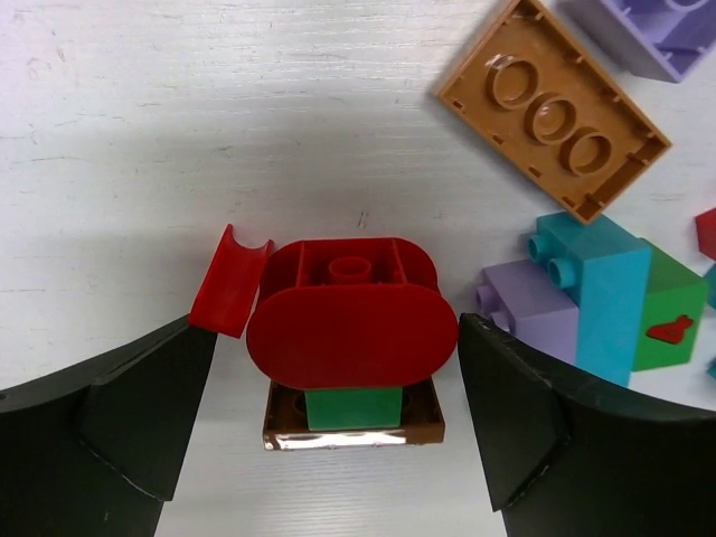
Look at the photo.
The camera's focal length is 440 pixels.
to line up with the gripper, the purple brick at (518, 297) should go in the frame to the left.
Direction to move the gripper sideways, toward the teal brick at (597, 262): right.
